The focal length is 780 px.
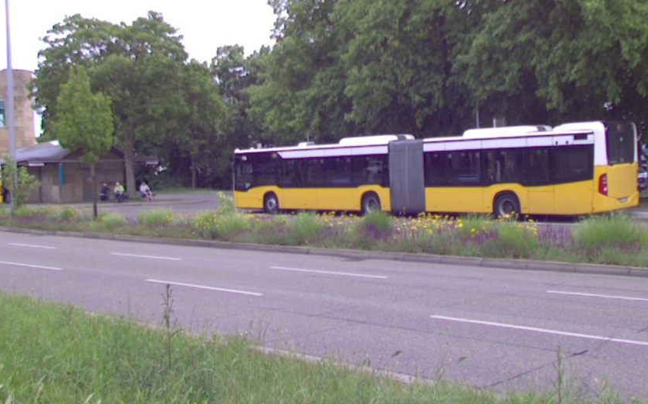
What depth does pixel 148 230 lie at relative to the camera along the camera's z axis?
24.7 metres

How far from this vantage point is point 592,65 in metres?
25.7

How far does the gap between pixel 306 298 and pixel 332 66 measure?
101 ft

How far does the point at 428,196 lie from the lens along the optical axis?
27.8 meters

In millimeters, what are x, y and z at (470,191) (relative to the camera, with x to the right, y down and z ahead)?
(4991, -361, 26549)

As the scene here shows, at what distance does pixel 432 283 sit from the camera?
12658mm

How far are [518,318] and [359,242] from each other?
368 inches

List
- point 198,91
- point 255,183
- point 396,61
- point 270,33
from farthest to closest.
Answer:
1. point 198,91
2. point 270,33
3. point 255,183
4. point 396,61

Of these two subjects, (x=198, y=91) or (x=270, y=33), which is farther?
(x=198, y=91)

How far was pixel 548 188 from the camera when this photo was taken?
24.5 metres

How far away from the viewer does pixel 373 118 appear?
34.2 m

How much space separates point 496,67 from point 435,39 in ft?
19.1

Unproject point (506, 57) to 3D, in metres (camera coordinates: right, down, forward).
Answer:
(6.62, -5.10, 28.12)

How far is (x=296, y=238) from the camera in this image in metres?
19.9

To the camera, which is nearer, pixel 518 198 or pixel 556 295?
pixel 556 295

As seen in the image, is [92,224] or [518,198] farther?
[92,224]

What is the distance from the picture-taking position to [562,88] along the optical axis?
28121 millimetres

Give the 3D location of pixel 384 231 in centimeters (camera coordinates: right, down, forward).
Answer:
(148, 69, 1896)

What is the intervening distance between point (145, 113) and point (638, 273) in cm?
4398

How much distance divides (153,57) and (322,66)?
14.1 metres

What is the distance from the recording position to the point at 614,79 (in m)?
25.6

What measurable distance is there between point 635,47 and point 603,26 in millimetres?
1688

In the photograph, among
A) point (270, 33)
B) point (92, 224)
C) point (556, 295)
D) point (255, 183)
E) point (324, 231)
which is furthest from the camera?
point (270, 33)
